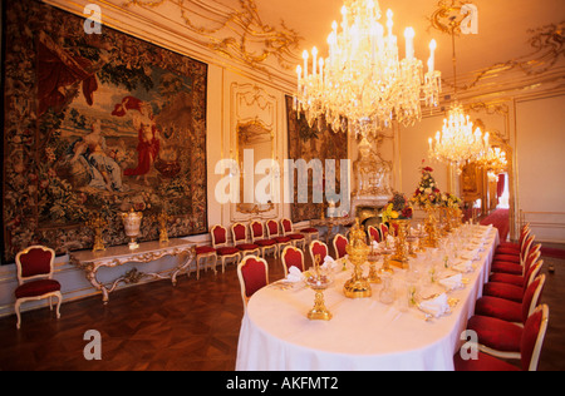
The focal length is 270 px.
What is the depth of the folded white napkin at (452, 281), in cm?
220.3
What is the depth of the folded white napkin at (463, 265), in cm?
266.4
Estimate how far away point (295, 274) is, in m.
2.352
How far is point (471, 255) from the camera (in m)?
3.089
